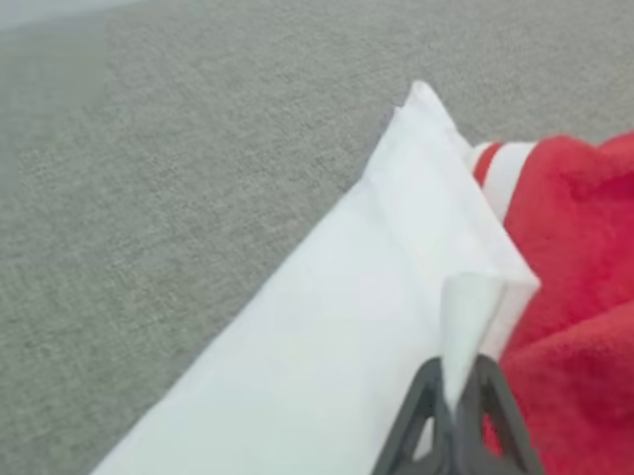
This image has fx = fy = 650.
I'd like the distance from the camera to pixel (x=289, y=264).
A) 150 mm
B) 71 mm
A)
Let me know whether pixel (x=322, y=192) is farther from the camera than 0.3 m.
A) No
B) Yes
A)
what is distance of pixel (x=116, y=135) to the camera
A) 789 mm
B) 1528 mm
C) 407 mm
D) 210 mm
D)
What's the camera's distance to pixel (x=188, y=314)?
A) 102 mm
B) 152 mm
B)
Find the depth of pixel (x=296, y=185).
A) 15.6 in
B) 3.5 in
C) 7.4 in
C)
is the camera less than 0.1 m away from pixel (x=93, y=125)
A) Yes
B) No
B)
